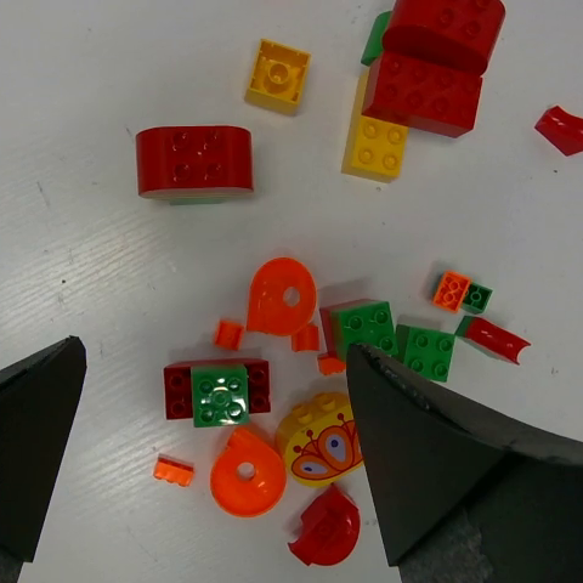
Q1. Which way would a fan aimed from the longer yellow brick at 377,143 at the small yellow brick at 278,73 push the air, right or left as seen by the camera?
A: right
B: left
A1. B

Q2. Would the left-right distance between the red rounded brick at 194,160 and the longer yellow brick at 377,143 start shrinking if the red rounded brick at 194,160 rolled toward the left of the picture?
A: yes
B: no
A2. B

